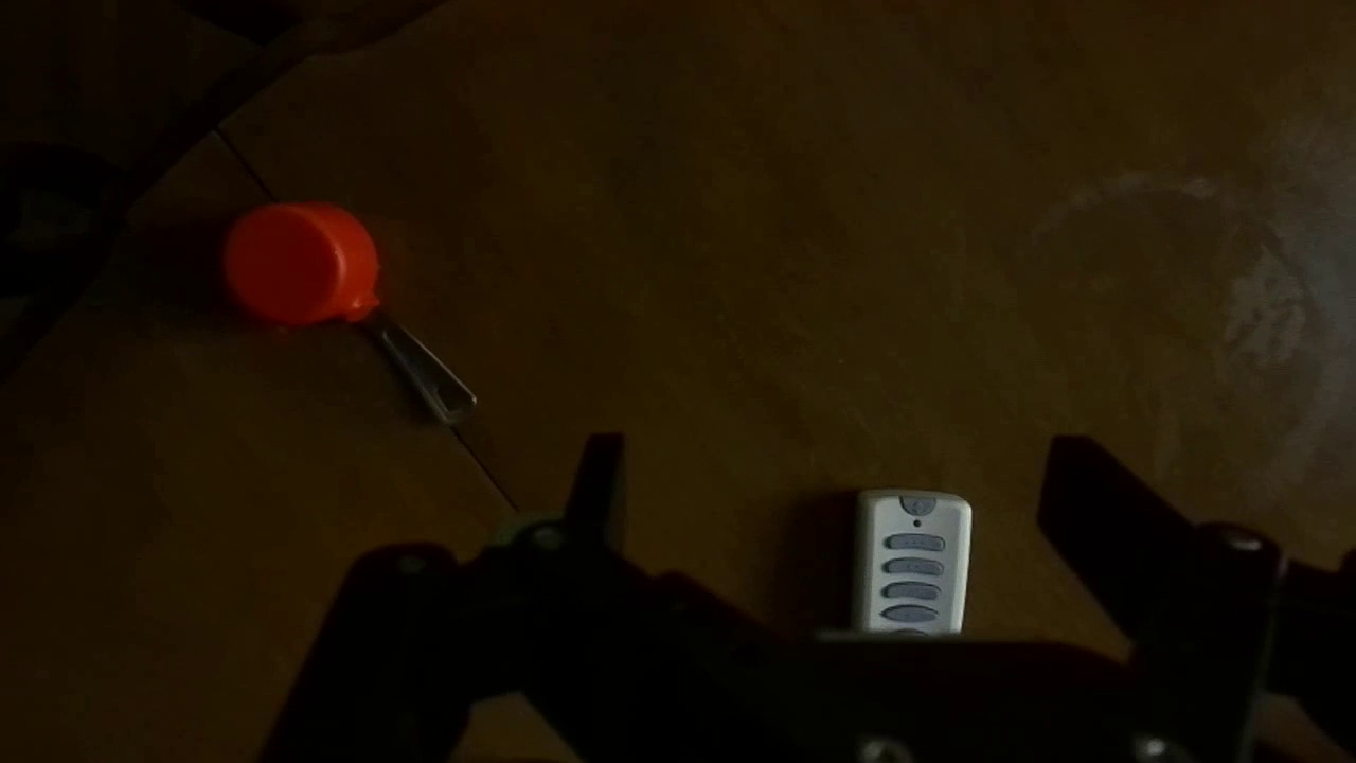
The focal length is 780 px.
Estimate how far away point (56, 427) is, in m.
0.373
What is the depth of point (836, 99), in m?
0.337
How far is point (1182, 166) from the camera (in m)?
0.336
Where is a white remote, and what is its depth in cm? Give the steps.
Pixel: (911, 520)
Endpoints: (858, 560), (967, 564)
Size in the image = √((967 - 858)² + (564 - 560)²) = 109 px
True size ≈ 5.0 cm
Distance from the camera = focal length · true size / size in the image = 780 · 5.0 / 109 = 35.8 cm
